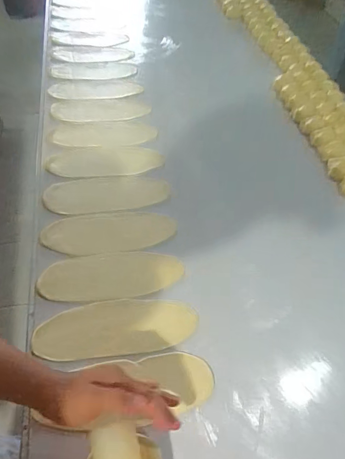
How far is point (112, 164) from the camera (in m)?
0.760
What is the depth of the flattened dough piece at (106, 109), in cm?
88.1
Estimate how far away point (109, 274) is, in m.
0.592
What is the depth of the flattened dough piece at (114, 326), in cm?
54.6
